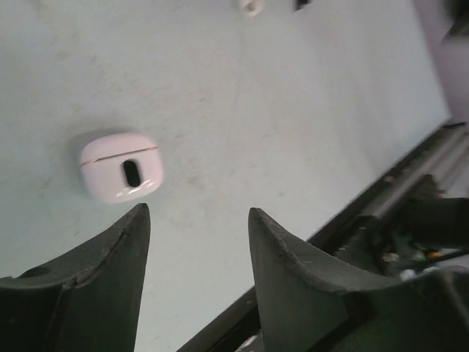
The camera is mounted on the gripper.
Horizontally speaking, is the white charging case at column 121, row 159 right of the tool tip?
no

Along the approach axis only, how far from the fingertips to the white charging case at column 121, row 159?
~57 millimeters

